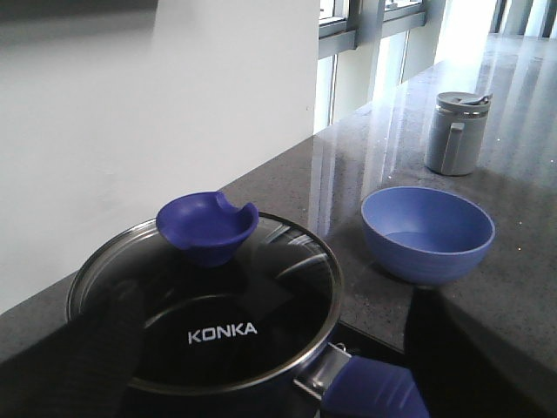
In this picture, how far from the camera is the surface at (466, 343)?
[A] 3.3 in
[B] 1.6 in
A
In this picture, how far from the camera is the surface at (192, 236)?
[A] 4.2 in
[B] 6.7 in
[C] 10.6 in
C
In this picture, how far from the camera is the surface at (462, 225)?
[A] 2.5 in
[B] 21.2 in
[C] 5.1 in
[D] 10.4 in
B
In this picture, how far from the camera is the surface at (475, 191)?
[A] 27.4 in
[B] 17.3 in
A
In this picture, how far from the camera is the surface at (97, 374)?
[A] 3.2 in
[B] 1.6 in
A
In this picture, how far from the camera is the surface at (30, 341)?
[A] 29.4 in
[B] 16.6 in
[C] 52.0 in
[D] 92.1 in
B
